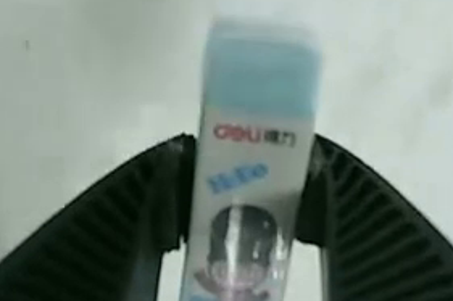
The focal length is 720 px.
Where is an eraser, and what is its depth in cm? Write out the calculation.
Pixel: (261, 78)
Edge pixels: (192, 204), (295, 215)
Size in the image = √((295 − 192)² + (215 − 204)²) = 104 px
Real size ≈ 1.7 cm
Depth = focal length × real size ÷ size in the image = 720 × 1.7 ÷ 104 = 11.8 cm
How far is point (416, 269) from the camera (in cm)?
9.9
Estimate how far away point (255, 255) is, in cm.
12.4
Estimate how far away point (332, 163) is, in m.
0.12
